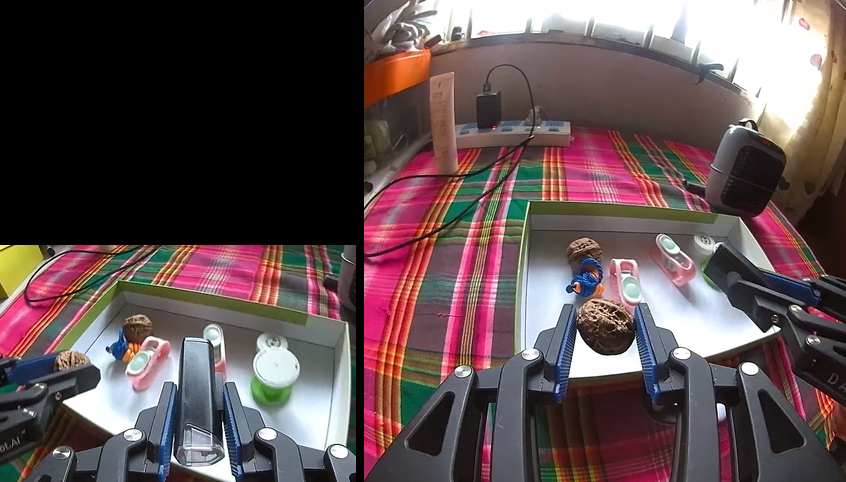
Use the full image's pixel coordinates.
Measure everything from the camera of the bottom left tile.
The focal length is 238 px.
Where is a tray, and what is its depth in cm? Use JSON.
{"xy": [339, 380], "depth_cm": 16.1}
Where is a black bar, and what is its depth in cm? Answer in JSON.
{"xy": [197, 391], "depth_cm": 10.7}
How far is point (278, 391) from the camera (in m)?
0.171
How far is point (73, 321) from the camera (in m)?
0.273
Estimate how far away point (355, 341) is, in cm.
20.4
